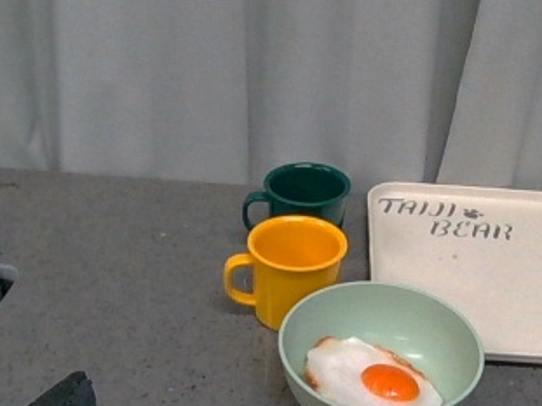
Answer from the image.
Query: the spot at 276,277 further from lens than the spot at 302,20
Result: No
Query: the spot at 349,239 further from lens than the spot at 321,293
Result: Yes
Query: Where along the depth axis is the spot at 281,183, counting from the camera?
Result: It's roughly 632 mm from the lens.
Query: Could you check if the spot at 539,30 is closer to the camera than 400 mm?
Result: No
